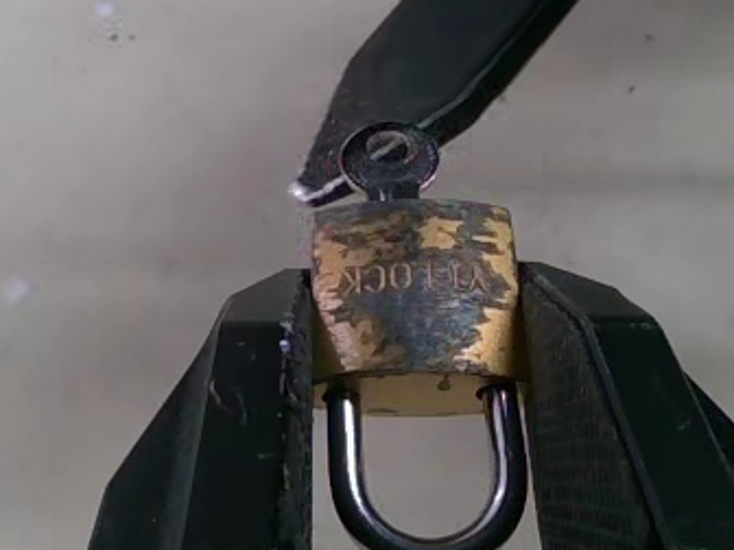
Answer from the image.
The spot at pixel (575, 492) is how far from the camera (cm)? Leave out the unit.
7.7
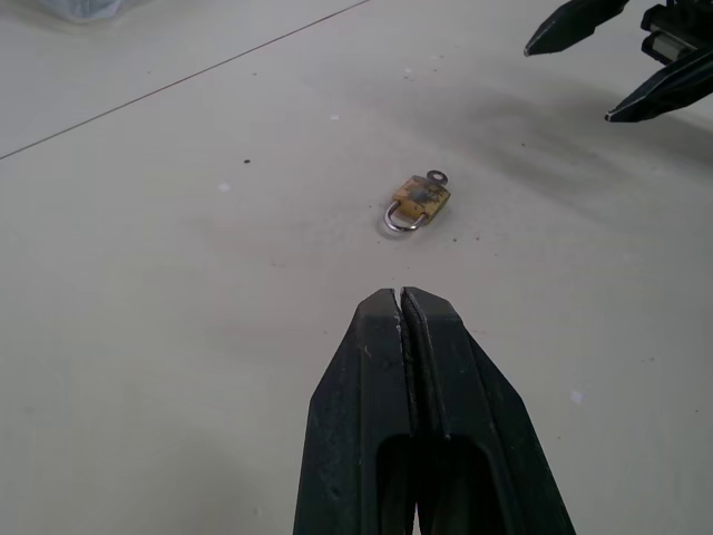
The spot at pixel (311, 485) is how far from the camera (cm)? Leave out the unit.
5.6
